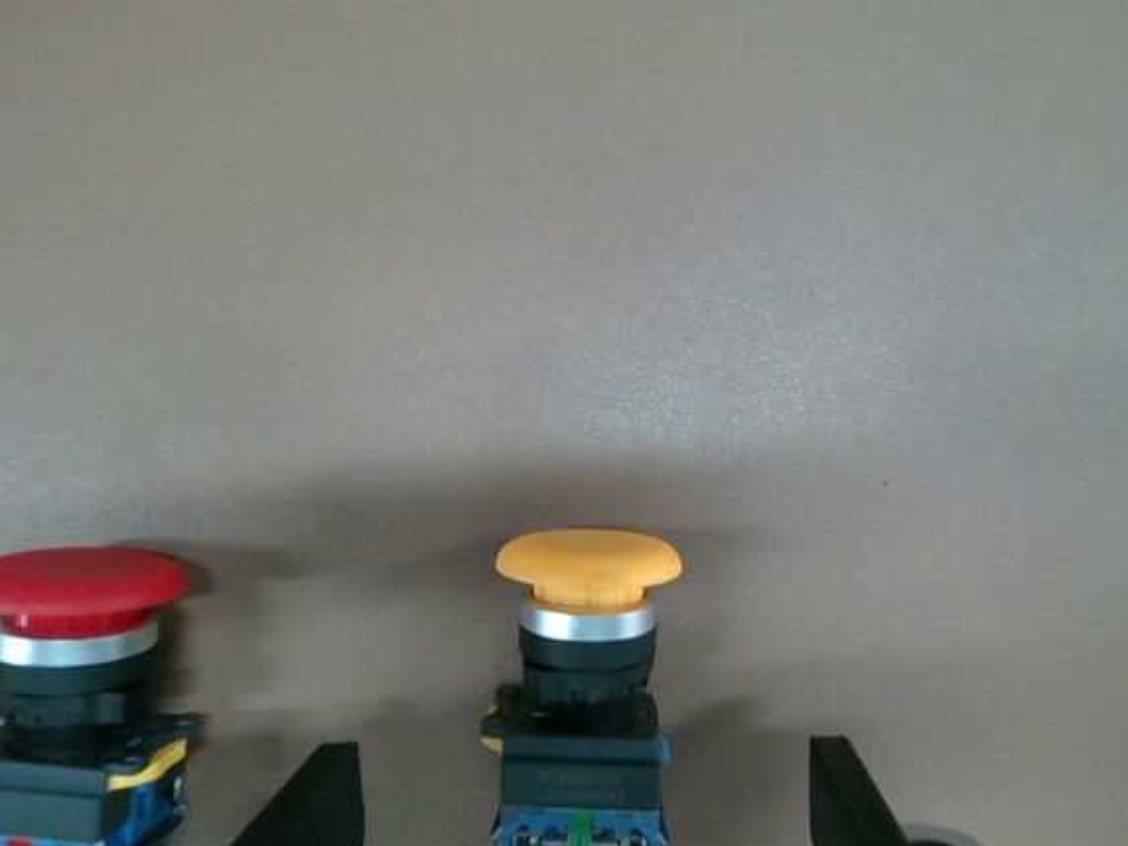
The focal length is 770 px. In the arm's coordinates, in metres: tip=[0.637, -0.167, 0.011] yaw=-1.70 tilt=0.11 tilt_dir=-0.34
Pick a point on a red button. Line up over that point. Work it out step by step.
Red button: pixel (77, 663)
Where the gripper would land: (585, 754)
Offset right in the picture ≈ -0.104 m
Offset up in the picture ≈ 0.023 m
Picture right, in the arm's axes = (cos(yaw), sin(yaw)) = (cos(-1.70), sin(-1.70)) = (-0.129, -0.992)
Picture up, in the arm's axes = (-sin(yaw), cos(yaw)) = (0.992, -0.129)
Move = offset right × picture right + offset up × picture up = -0.104 × (-0.129, -0.992) + 0.023 × (0.992, -0.129) = (0.036, 0.100) m
Goal = tip + move = (0.637, -0.167) + (0.036, 0.100) = (0.673, -0.067) m
Length of the move = √(0.036² + 0.100²) = 0.106 m
Already lined up (within 0.02 m)? 0.106 ≥ 0.02, so no
